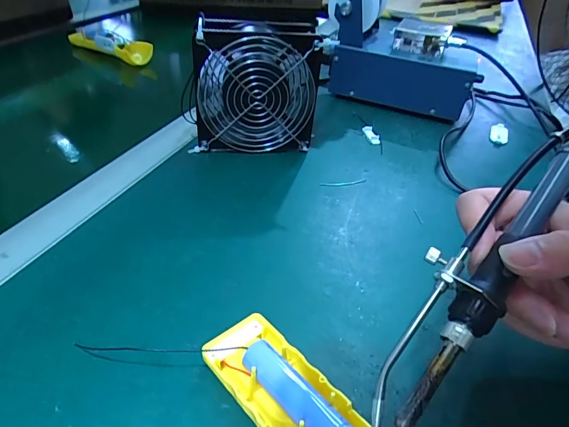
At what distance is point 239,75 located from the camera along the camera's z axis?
1.198 ft

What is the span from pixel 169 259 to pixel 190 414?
120 millimetres

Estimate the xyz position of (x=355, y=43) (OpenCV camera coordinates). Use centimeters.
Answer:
(9.0, -21.6, 50.2)

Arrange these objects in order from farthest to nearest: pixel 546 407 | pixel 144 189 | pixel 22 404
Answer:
pixel 144 189 > pixel 546 407 > pixel 22 404

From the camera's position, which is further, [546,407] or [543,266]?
[546,407]

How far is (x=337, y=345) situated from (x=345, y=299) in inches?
1.53

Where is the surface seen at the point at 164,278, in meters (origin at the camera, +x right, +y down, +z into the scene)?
(-0.087, 0.047, 0.284)

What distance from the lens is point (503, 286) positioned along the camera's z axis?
185 millimetres

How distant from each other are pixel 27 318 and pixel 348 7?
18.14 inches

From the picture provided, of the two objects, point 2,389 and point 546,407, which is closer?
point 2,389

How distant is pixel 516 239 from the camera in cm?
19.2

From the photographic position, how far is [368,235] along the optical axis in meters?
0.336

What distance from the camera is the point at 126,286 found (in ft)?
0.902

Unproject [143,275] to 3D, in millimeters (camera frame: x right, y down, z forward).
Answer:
(-103, 45, 284)

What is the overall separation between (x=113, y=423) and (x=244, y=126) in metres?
0.284

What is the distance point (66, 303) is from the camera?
259 millimetres

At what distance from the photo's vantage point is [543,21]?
1.939ft

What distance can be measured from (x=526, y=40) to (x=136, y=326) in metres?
0.933

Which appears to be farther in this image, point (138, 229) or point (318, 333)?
point (138, 229)

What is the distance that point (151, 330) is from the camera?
0.247m

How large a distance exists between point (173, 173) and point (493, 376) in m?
0.303

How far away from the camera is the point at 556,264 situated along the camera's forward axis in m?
0.176

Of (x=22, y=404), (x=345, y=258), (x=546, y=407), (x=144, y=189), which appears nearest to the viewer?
(x=22, y=404)
